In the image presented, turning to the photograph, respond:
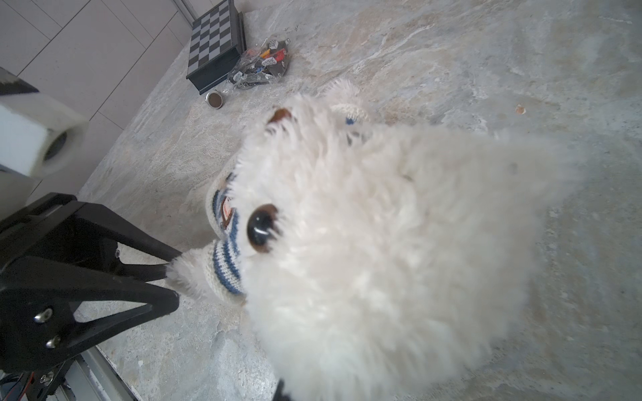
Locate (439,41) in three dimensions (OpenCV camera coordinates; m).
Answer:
(0.171, -0.214, 0.296)

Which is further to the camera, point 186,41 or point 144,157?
point 186,41

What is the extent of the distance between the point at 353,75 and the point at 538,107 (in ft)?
0.704

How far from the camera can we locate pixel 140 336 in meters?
0.287

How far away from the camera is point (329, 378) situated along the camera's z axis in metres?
0.062

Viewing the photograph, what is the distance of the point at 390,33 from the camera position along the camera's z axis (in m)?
0.338

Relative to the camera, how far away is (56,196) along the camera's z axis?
0.167 m

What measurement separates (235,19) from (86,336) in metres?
0.592

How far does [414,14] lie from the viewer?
335mm

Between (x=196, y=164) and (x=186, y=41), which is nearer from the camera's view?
(x=196, y=164)

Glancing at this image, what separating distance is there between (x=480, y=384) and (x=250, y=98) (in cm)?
45.9

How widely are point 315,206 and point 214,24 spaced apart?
0.649m

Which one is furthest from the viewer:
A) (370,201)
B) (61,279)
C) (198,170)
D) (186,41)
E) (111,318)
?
(186,41)

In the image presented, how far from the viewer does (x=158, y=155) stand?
45.1 centimetres

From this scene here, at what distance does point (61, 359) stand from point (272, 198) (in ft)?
0.559

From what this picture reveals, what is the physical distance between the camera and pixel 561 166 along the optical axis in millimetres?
188

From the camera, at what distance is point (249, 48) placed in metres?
0.452

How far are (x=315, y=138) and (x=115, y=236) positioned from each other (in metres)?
0.167

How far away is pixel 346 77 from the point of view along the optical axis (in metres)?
0.335

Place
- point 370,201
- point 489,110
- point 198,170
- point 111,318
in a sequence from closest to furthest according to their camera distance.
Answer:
point 370,201, point 111,318, point 489,110, point 198,170

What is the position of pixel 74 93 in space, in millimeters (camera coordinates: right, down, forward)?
(-557, -276, 539)

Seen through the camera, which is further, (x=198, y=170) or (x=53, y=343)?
(x=198, y=170)

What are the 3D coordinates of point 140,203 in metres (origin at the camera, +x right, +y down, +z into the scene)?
(-0.304, -0.022, 0.408)
